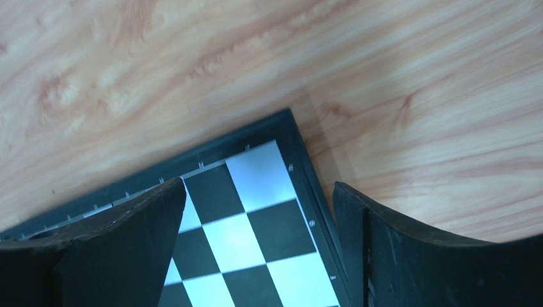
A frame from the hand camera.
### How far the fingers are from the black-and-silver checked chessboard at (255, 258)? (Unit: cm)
About 6 centimetres

